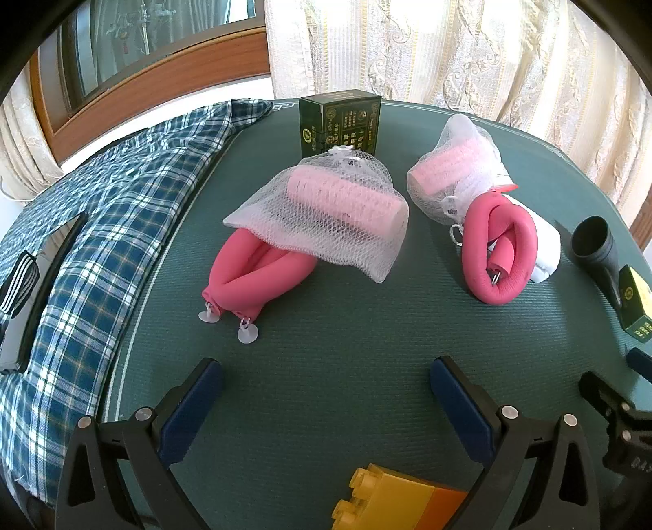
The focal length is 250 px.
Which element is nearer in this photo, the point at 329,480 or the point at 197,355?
the point at 329,480

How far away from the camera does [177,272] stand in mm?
152

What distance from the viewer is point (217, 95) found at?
1.243 ft

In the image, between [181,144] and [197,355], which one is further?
[181,144]

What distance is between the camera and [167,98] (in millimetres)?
358

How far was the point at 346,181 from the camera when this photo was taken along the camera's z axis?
0.443 feet

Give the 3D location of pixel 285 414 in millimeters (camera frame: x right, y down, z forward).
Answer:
(-19, 58, 102)

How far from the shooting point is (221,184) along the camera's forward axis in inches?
8.34

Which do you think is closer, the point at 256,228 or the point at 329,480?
the point at 329,480

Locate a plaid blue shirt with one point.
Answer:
[102, 228]

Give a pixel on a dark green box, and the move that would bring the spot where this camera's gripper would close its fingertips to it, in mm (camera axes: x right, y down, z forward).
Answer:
(342, 122), offset (12, -164, 36)

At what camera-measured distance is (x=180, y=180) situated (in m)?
0.183

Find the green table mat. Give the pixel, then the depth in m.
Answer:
(346,326), 0.127 m

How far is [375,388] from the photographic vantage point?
0.108 metres

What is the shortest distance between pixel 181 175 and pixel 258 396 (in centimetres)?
19.8

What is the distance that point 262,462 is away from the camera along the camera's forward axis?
0.089 meters

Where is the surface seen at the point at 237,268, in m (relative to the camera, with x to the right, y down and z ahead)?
(-0.042, -0.009, 0.112)

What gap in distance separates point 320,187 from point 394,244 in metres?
0.053

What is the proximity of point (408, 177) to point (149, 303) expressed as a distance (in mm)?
202

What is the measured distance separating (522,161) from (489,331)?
1.105 ft
